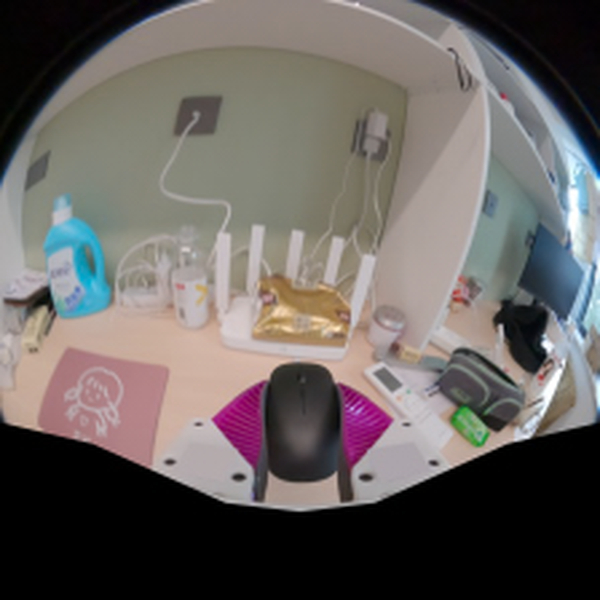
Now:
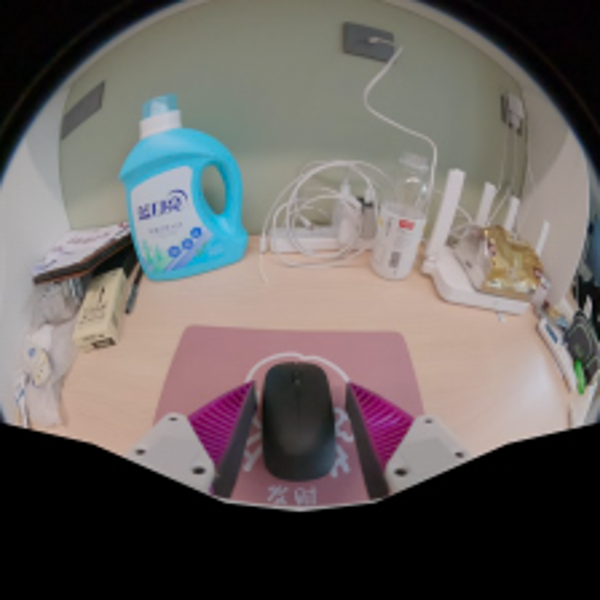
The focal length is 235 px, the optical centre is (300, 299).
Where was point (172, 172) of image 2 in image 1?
[64, 251]
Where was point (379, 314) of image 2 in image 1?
[161, 353]
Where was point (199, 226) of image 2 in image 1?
[78, 285]
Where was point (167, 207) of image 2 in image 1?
[63, 272]
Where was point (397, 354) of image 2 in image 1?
[158, 381]
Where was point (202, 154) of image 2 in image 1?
[78, 239]
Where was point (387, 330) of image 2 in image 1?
[160, 364]
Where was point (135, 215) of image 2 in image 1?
[50, 274]
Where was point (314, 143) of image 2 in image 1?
[150, 221]
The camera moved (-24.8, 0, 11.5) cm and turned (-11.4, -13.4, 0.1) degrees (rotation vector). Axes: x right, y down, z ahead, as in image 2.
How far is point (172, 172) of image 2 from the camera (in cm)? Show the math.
Match in image 1: (64, 251)
Lens distortion: too large to triangulate
Depth by eye ≈ 22.8 cm
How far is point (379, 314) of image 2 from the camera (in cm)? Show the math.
Match in image 1: (161, 353)
Lens distortion: too large to triangulate
Depth by eye ≈ 28.4 cm
